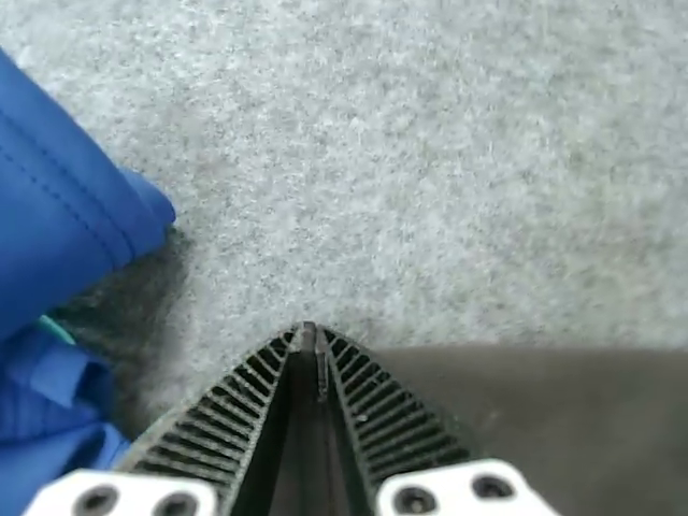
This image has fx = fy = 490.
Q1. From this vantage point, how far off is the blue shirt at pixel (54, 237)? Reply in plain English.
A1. Roughly 106 mm.

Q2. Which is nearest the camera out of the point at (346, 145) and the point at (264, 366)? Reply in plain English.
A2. It looks like the point at (264, 366) is nearer.

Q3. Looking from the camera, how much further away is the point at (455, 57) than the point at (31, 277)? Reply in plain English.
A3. 61 mm, approximately.

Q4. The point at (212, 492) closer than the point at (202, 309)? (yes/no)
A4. Yes.

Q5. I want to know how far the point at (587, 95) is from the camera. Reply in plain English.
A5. 159 mm or so.

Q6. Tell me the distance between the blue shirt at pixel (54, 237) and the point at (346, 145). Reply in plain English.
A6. Just about 87 mm.

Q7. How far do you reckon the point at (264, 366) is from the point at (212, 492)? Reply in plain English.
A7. It's about 39 mm.

